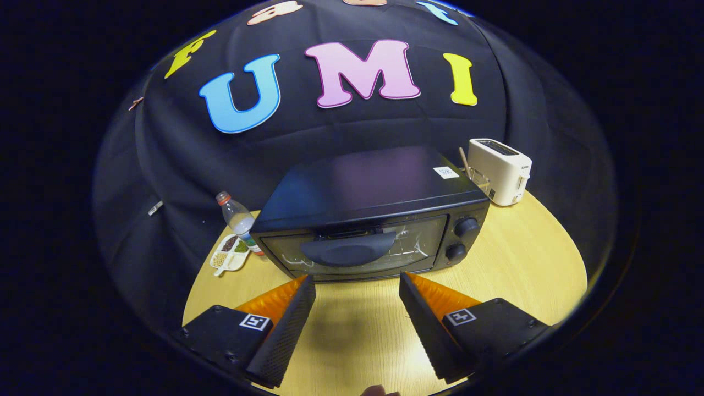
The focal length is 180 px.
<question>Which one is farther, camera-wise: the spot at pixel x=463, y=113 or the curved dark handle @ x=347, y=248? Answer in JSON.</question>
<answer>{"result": "spot at pixel x=463, y=113"}</answer>
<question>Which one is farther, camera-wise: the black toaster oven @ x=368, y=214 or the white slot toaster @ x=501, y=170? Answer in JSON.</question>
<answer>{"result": "white slot toaster"}</answer>
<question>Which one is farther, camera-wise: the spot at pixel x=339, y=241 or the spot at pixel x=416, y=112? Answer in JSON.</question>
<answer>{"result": "spot at pixel x=416, y=112"}</answer>
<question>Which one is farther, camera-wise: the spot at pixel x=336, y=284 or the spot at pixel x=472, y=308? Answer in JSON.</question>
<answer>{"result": "spot at pixel x=336, y=284"}</answer>
